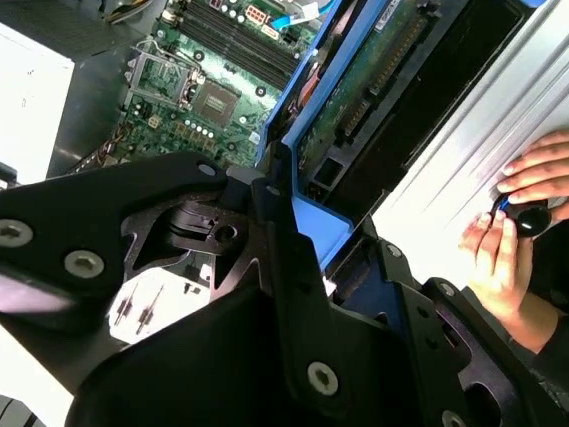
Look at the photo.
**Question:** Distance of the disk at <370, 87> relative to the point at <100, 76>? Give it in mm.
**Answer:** About 314 mm.

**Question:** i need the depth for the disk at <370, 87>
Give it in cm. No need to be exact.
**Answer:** About 12 cm.

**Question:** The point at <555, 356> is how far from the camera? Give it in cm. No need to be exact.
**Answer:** About 58 cm.

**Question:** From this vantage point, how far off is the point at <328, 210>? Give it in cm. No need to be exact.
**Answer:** About 13 cm.

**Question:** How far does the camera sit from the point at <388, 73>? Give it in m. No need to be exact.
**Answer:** About 0.12 m.

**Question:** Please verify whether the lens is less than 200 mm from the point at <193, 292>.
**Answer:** No.

